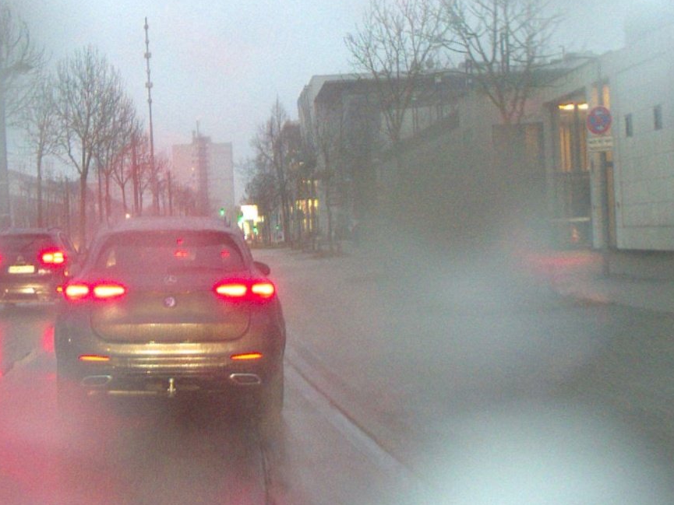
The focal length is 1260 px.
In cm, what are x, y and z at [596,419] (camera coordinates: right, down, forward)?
(187, 116, 949)

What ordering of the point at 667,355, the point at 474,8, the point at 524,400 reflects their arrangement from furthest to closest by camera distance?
the point at 474,8 → the point at 667,355 → the point at 524,400

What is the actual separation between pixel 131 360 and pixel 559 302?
11.4 metres

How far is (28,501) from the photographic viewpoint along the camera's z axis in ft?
29.3

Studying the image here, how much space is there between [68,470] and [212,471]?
3.44 feet

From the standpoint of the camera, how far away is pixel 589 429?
9.05 m

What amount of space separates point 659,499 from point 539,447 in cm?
160

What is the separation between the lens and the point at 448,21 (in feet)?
67.3

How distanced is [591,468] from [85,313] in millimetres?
3694

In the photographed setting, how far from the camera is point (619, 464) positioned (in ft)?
25.7

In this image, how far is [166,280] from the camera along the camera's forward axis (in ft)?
30.4

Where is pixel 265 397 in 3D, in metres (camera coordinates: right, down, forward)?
(-0.53, 1.02, 9.31)

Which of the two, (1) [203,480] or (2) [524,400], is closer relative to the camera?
(1) [203,480]

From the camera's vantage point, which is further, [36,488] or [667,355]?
[667,355]

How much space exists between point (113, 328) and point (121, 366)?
27 centimetres

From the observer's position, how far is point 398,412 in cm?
989

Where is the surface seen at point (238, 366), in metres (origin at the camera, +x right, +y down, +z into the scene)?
(-0.73, 0.81, 9.27)

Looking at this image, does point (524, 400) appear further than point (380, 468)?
Yes

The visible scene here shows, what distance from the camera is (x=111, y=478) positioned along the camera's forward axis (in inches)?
356

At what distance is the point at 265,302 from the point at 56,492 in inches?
79.5

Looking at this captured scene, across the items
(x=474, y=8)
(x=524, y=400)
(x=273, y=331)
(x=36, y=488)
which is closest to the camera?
(x=36, y=488)

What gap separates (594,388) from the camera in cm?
1081

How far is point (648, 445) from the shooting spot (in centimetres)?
832
